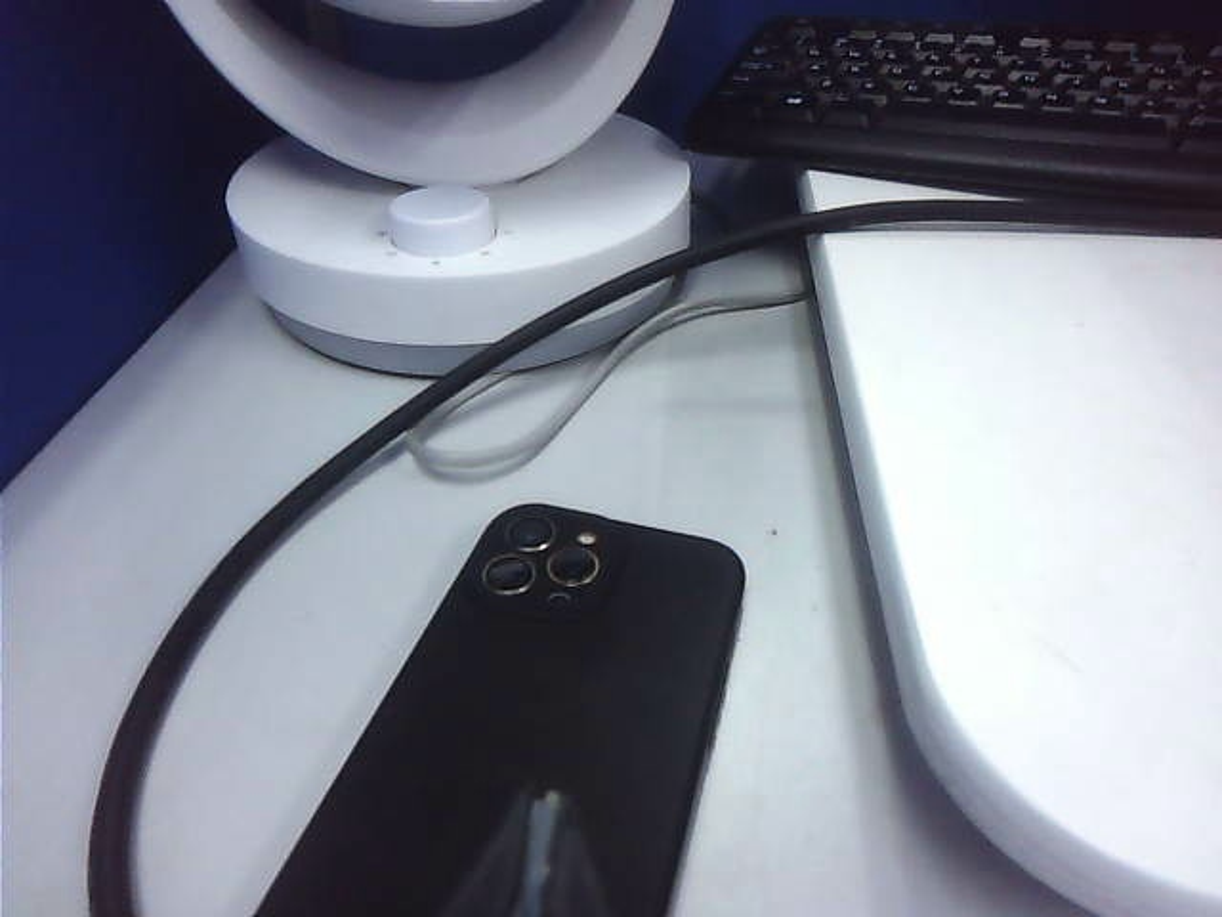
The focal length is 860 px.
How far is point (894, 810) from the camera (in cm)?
20.2
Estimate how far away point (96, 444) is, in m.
0.309
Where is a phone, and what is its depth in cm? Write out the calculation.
Location: (520, 782)
Edges: (383, 702), (700, 782)
Size in the image = √((700 - 383)² + (782 - 702)²) = 327 px
Real size ≈ 7.7 cm
Depth = focal length × real size / size in the image = 860 × 7.7 / 327 = 20.3 cm
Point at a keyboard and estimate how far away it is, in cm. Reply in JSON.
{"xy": [1007, 109], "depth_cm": 37.7}
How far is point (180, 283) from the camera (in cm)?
37.6
